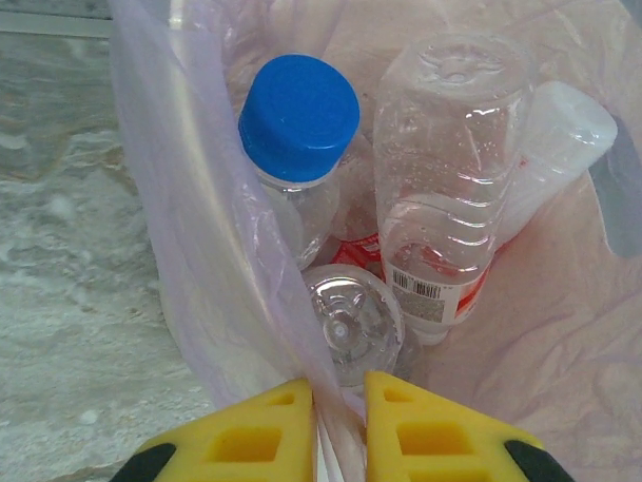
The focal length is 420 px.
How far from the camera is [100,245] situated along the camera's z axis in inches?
13.94

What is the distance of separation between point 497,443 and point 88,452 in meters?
0.345

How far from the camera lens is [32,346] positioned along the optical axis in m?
0.315

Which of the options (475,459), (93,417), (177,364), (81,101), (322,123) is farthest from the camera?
(81,101)

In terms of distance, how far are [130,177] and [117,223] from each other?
0.146 ft

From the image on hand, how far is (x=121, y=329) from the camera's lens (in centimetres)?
34.2

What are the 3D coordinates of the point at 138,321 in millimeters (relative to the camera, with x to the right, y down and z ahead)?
(-153, 67, 349)

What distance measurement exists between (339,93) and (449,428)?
82 mm

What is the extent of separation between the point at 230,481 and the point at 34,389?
0.329 m

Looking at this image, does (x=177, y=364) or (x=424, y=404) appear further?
(x=177, y=364)

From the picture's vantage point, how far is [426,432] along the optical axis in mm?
69

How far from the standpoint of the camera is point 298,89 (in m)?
0.104

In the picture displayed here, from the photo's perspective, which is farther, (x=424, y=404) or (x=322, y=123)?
(x=322, y=123)

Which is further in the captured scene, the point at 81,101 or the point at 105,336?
the point at 81,101

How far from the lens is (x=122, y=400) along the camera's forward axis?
32.9 centimetres

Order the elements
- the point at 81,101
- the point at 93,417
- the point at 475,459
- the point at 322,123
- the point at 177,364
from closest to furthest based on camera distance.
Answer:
the point at 475,459 → the point at 322,123 → the point at 93,417 → the point at 177,364 → the point at 81,101

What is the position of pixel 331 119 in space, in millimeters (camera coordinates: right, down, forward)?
(3, -31, 106)

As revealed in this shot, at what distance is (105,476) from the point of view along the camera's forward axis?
1.018ft

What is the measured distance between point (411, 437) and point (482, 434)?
1.1 cm

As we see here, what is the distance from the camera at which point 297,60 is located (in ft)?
0.349

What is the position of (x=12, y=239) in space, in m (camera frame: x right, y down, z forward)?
(-0.244, -0.001, 0.329)

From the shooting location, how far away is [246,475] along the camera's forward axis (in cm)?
5.7
